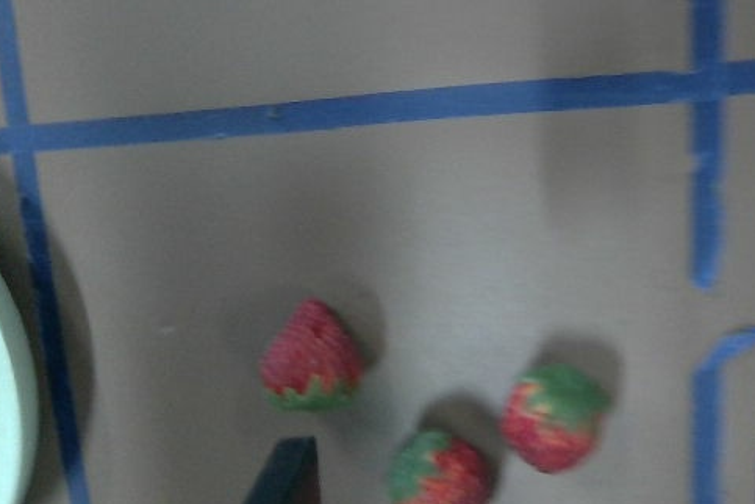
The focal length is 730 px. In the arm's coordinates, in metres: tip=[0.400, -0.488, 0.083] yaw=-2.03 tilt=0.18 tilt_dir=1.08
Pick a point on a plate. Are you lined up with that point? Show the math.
Plate: pixel (5, 374)
Spot straight below the gripper: (563, 340)
Error right in the image ≈ -0.208 m
Error up in the image ≈ -0.018 m
Image right, in the arm's axes = (cos(yaw), sin(yaw)) = (cos(-2.03), sin(-2.03)) = (-0.443, -0.896)
Image up, in the arm's axes = (-sin(yaw), cos(yaw)) = (0.896, -0.443)
Move = error right × image right + error up × image up = -0.208 × (-0.443, -0.896) + (-0.018) × (0.896, -0.443) = (0.076, 0.194) m
New position = tip + move = (0.400, -0.488) + (0.076, 0.194) = (0.476, -0.294) m
Length of the move = √(0.076² + 0.194²) = 0.208 m
Lined up (within 0.02 m)? 0.208 ≥ 0.02, so no
